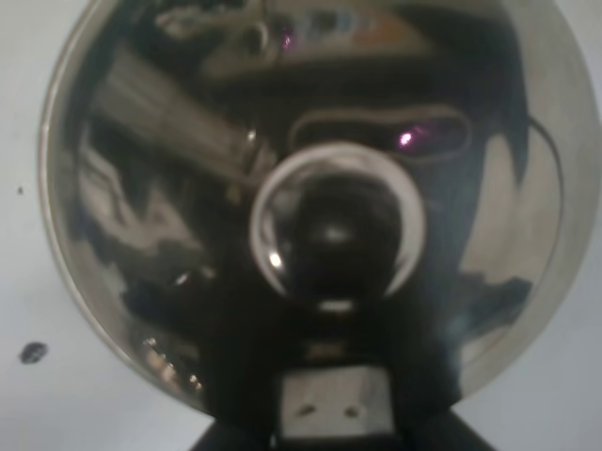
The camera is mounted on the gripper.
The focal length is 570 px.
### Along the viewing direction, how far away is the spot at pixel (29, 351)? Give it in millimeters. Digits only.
240

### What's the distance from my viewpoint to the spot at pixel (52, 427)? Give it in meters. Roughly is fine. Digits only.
0.27

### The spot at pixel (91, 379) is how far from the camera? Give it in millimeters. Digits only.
268

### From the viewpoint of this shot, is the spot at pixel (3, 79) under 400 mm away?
Yep

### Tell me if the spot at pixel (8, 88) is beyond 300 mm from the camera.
Nope

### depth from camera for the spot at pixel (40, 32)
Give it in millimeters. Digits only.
172

